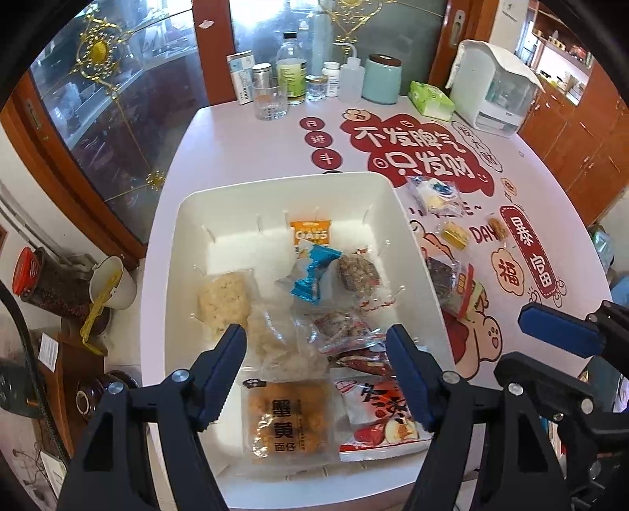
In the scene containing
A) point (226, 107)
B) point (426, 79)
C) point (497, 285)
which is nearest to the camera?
point (497, 285)

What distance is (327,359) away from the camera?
8.04 inches

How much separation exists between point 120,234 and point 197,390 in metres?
1.203

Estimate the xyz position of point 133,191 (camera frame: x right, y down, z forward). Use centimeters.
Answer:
(-71.6, -30.2, 73.7)

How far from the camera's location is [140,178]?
27.55 inches

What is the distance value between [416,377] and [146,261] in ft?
1.177

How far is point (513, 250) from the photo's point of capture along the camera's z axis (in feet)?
1.054

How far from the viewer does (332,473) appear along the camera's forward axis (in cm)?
16.2

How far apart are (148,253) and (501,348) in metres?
0.527

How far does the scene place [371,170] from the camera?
383 mm

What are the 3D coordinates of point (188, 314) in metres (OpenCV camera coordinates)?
(-0.127, 0.048, 0.219)

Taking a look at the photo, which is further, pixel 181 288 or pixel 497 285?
pixel 497 285

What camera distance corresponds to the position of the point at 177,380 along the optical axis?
0.222ft

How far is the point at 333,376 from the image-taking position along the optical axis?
205 millimetres

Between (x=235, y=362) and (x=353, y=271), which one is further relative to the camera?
(x=353, y=271)

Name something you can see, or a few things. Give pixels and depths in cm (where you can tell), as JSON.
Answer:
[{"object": "blue wrapper", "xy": [314, 275], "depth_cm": 23.7}, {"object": "brown egg-yolk pack", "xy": [287, 421], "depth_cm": 17.7}, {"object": "red-lidded jar", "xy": [40, 283]}, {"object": "red-and-white pack", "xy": [378, 417], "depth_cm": 17.5}, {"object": "white appliance", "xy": [495, 85]}, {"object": "teal canister", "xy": [382, 79], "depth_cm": 45.3}]

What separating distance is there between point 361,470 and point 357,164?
43.0 cm

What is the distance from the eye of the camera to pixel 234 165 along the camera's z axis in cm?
38.4
